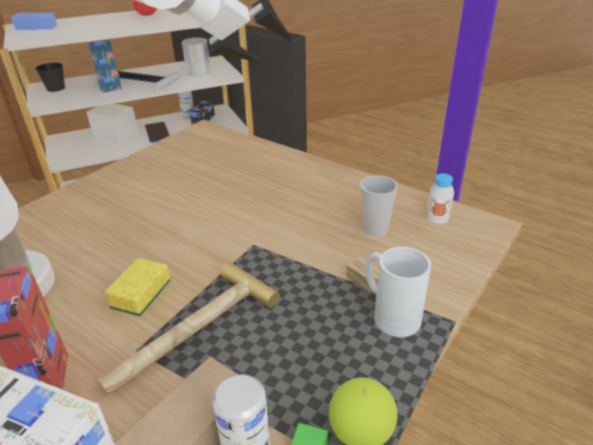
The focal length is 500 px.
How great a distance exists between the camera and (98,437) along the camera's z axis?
40.9 centimetres

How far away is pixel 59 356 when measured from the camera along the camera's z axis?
0.684 metres

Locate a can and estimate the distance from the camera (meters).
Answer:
(243, 426), 0.494 meters

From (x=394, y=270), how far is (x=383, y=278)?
0.059 metres

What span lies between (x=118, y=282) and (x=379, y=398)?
17.74 inches

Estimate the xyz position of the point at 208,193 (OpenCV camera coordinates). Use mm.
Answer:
(-186, -62, 1073)

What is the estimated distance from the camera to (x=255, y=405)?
1.624 feet

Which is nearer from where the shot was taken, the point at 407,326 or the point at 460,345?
the point at 407,326

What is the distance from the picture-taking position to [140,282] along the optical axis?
0.794 meters

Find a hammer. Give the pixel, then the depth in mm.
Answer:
(190, 326), 732 mm

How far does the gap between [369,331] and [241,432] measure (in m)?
0.298

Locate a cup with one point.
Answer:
[377, 204]

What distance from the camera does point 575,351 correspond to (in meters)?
1.733

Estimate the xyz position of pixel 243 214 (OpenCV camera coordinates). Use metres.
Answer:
(-0.106, -0.016, 1.006)

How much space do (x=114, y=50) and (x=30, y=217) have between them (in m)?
1.888

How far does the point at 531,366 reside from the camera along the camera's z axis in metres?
1.686

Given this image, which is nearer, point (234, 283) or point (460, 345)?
point (234, 283)

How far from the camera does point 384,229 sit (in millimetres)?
930

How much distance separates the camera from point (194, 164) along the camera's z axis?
3.870 ft

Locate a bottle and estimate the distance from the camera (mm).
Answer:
(440, 199), 934 mm

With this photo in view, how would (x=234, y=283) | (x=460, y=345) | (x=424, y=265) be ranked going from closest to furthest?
(x=424, y=265), (x=234, y=283), (x=460, y=345)
